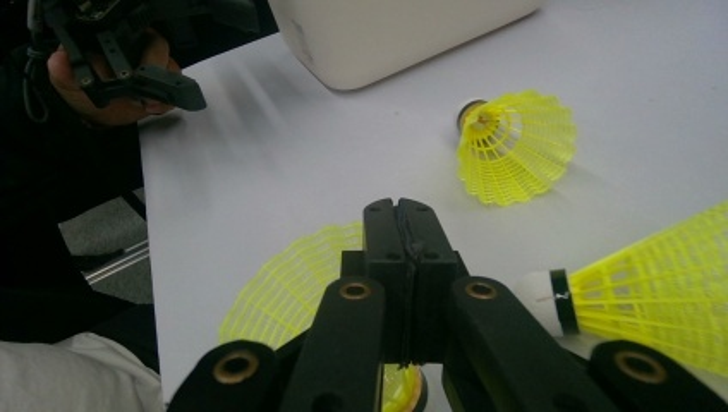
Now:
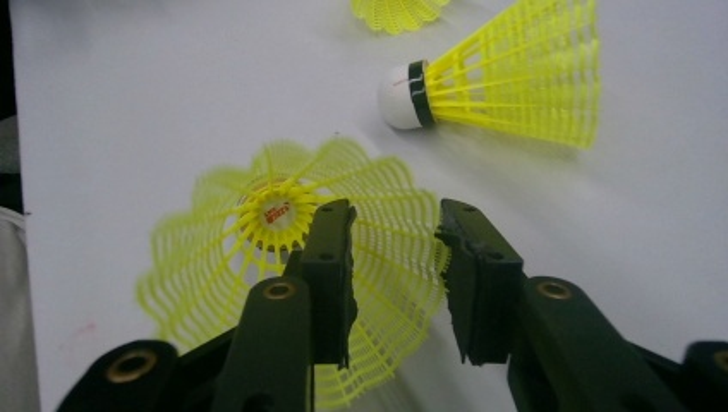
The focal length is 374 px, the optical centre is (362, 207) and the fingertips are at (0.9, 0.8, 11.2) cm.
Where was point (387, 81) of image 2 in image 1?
[528, 294]
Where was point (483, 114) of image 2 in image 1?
[641, 331]
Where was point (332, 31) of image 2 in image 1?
[438, 197]
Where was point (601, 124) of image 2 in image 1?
out of view
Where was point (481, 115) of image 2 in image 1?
[639, 333]
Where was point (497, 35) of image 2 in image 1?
[655, 254]
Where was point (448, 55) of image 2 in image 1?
[595, 267]
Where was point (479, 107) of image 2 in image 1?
[636, 323]
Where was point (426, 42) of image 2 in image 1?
[541, 216]
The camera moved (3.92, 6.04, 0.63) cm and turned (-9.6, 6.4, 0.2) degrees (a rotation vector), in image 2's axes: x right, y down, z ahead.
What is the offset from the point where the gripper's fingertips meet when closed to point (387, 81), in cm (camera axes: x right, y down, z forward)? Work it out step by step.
Match in image 1: (528, 294)
Lens distortion: small
Corrected for the turn = (528, 294) rotated by (9.6, -6.4, -0.2) degrees = (477, 227)
Shift in y = 227 - 81 = 146 px
Pixels from centre = 227 - 207 = 20 px
Depth = (focal length * move down - pixels from centre * move ahead) / shift = (374 * 6.04 - 20 * 0.63) / 146 = (2258.96 - 12.6) / 146 = 2246.36 / 146 = 15.4 cm
Right of the camera = (x - centre x) * depth / focal length = (387 - 362) * 15.4 / 374 = 1.0 cm
Down from the camera = (y - centre y) * depth / focal length = (81 - 207) * 15.4 / 374 = -5.2 cm
Offset = (right, down, depth) - fingertips = (1.0, -5.2, 15.4) - (0.9, 0.8, 11.2) = (0.1, -6.0, 4.2) cm
Between the fingers? no
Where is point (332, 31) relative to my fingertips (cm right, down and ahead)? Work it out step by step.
Match in image 1: (438, 197)
Lens distortion: small
Corrected for the turn = (438, 197) rotated by (9.6, -6.4, -0.2) degrees = (396, 134)
Shift in y = 134 - 31 = 103 px
Pixels from centre = 134 - 207 = -73 px
Depth = (focal length * move down - pixels from centre * move ahead) / shift = (374 * 6.04 - (-73) * 0.63) / 103 = (2258.96 - (-45.99)) / 103 = 2304.95 / 103 = 22.4 cm
Right of the camera = (x - centre x) * depth / focal length = (332 - 362) * 22.4 / 374 = -1.8 cm
Down from the camera = (y - centre y) * depth / focal length = (31 - 207) * 22.4 / 374 = -10.5 cm
Offset = (right, down, depth) - fingertips = (-1.8, -10.5, 22.4) - (0.9, 0.8, 11.2) = (-2.7, -11.3, 11.2) cm
Between the fingers? no
